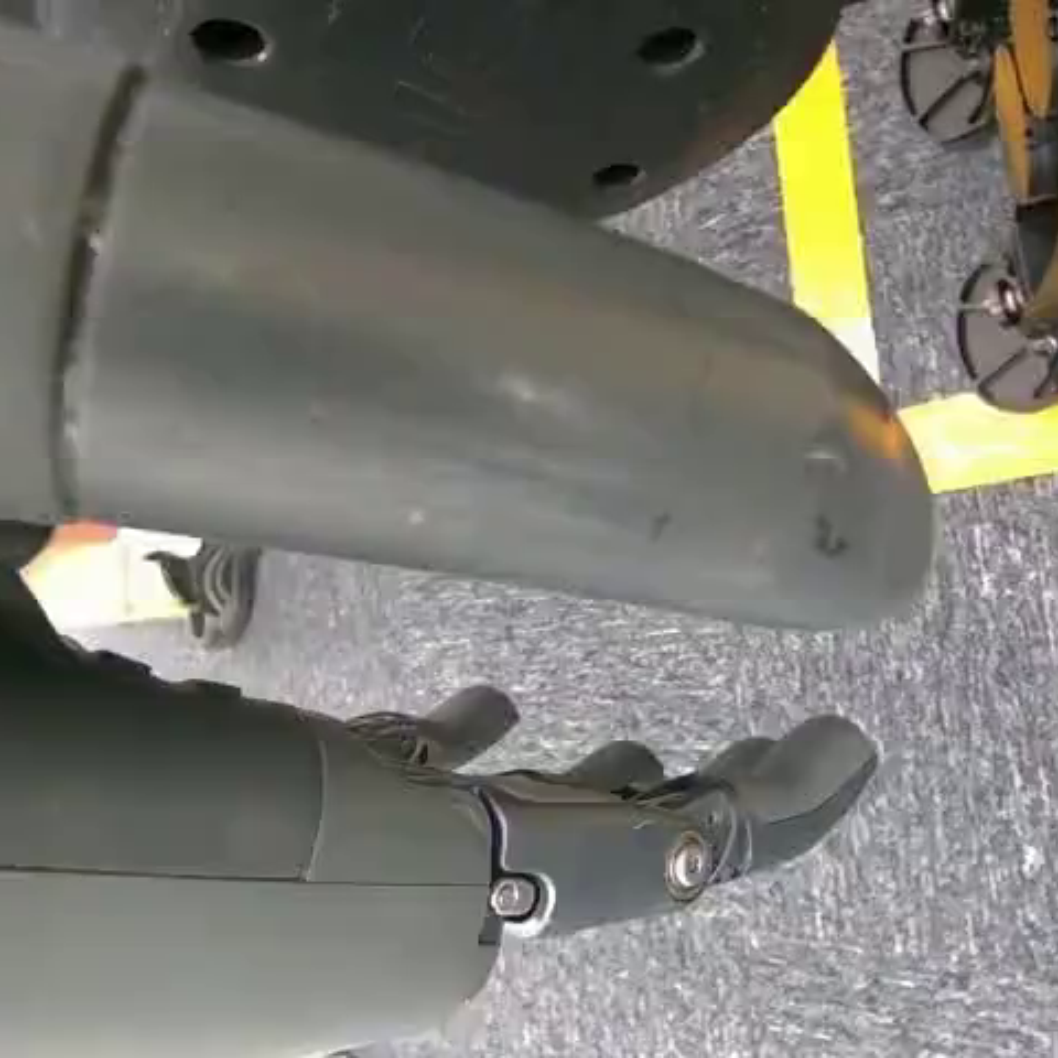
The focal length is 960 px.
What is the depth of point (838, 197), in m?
0.70
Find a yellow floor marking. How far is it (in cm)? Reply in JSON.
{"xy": [807, 126], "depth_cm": 71.3}
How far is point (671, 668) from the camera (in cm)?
80.9
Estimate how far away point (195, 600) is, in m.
1.42
